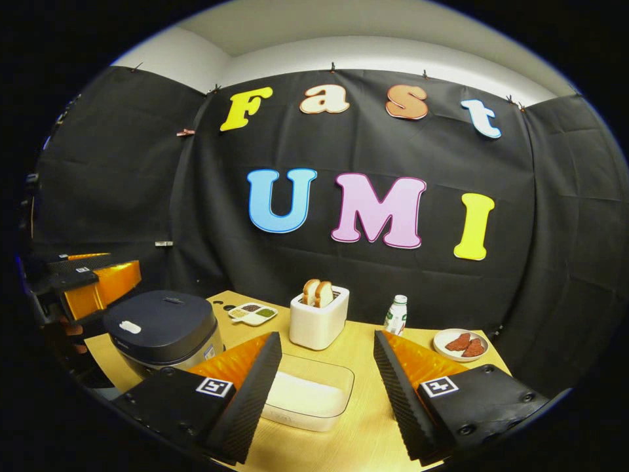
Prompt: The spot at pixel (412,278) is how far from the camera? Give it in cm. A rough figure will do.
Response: 76 cm

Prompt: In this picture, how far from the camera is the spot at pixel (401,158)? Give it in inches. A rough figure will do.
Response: 30 in

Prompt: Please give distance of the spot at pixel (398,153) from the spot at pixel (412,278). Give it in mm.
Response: 588 mm

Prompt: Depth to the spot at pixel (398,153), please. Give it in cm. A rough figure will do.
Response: 76 cm

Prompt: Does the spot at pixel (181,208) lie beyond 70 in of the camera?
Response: nope

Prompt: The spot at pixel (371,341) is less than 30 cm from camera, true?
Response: nope

